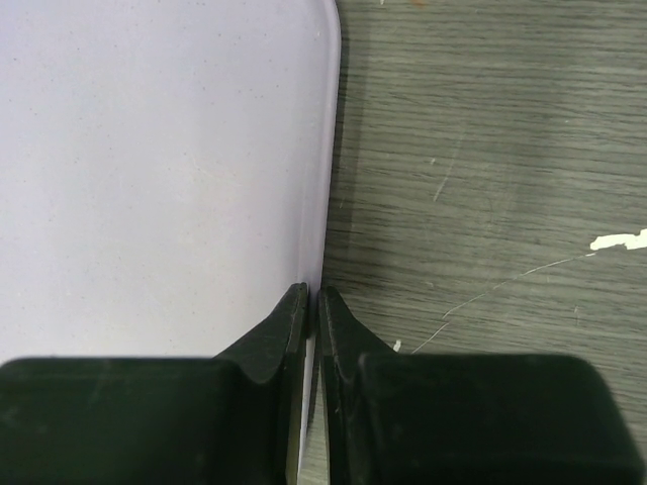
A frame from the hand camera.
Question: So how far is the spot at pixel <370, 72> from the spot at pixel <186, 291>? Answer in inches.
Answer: 4.3

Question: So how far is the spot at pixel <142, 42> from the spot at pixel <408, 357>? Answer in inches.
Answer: 5.9

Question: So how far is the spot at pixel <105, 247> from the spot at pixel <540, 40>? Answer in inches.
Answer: 6.8

